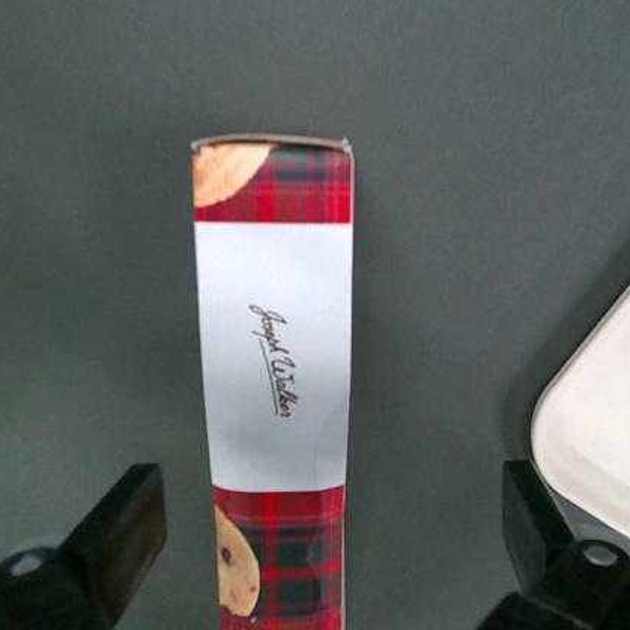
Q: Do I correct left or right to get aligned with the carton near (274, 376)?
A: left
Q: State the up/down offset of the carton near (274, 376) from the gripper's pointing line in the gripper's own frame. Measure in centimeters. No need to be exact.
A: up: 3
